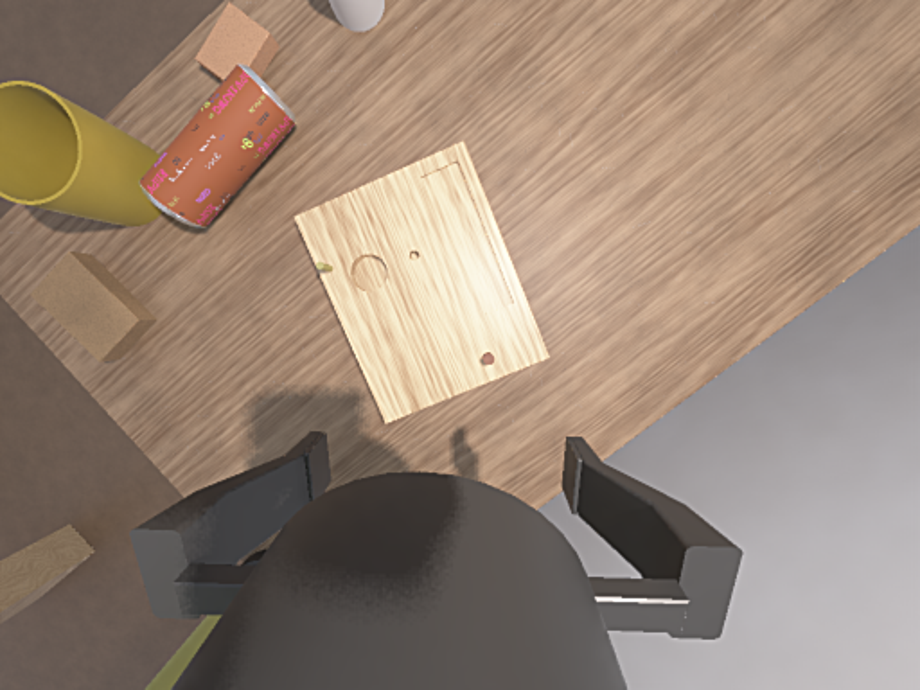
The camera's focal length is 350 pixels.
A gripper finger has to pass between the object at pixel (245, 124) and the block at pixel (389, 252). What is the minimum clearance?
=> 5 cm
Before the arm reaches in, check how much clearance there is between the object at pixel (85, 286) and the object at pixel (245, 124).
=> 10 cm
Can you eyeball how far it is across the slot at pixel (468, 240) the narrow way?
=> 3 cm
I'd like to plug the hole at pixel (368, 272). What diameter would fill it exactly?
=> 3 cm
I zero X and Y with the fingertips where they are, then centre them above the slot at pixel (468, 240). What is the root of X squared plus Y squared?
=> 12 cm
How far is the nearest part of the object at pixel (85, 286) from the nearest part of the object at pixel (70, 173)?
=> 4 cm
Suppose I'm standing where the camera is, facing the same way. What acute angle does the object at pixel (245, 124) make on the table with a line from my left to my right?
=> 45 deg
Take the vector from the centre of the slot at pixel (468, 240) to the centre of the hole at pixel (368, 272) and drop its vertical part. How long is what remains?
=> 9 cm
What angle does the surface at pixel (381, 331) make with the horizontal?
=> 0 deg
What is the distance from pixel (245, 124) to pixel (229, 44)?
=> 9 cm
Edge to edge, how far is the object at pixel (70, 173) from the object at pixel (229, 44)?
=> 9 cm
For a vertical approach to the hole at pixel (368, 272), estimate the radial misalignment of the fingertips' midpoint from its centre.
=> 12 cm
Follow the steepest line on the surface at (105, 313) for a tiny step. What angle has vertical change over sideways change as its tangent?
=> 0 deg
